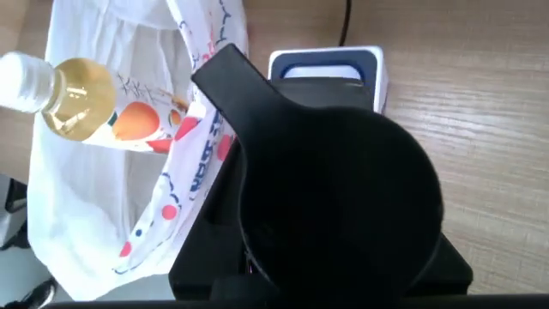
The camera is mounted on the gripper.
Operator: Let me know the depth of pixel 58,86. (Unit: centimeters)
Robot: 20.9 cm, roughly.
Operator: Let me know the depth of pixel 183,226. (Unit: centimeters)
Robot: 27.1 cm, roughly.
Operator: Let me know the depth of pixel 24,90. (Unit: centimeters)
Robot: 19.0 cm, roughly.
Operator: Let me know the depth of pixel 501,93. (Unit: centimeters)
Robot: 21.6 cm, roughly.
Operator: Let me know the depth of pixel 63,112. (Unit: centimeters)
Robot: 20.9 cm, roughly.
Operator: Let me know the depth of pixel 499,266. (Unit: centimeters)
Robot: 19.7 cm, roughly.
